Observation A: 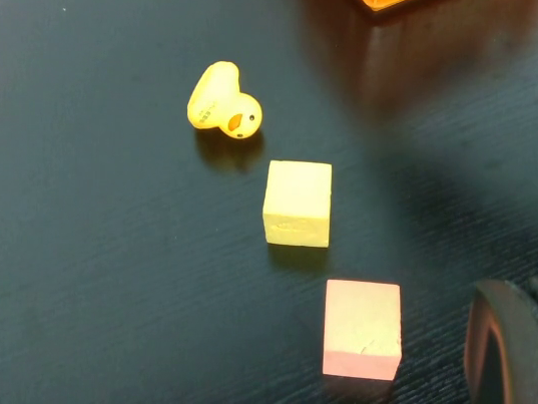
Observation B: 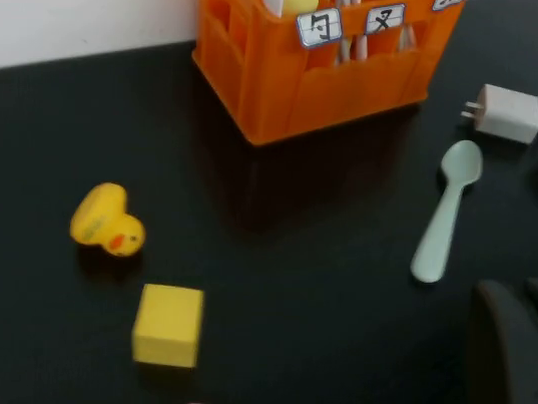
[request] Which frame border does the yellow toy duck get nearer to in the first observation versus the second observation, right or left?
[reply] Right
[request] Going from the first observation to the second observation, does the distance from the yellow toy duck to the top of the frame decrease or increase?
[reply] Increase
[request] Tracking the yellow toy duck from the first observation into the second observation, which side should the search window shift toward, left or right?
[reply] Left
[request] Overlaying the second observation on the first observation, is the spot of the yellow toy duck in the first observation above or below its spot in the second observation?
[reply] Above
